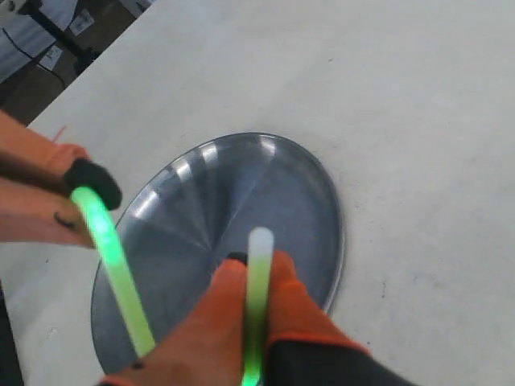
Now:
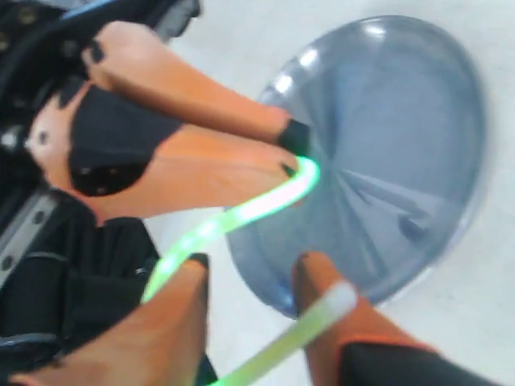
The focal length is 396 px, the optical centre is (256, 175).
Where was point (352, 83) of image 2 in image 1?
[244, 184]
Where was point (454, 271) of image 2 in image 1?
hidden
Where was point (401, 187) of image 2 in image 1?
hidden
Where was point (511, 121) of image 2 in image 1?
[358, 249]
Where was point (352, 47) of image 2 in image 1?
[249, 153]
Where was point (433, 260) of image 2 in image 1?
hidden
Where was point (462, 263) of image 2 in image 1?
hidden
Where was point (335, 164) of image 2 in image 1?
[215, 254]
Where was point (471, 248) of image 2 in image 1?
hidden
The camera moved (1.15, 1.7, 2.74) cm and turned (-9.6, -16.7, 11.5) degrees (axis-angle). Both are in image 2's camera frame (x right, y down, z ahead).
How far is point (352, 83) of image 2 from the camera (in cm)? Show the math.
In image 1: (244, 184)
Lens distortion: small
Corrected for the turn = (244, 184) rotated by (9.6, 16.7, -11.5) degrees = (357, 107)
Shift in y = 107 − 83 = 24 px
Pixels from centre = 107 − 175 = -68 px
Depth = (focal length × move down − pixels from centre × move ahead) / shift = (396 × 1.7 − (-68) × 2.74) / 24 = (673.2 − (-186.32)) / 24 = 859.52 / 24 = 35.8 cm
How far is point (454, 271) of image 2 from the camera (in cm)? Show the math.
In image 1: hidden, so can't triangulate
Estimated depth ≈ 25.9 cm
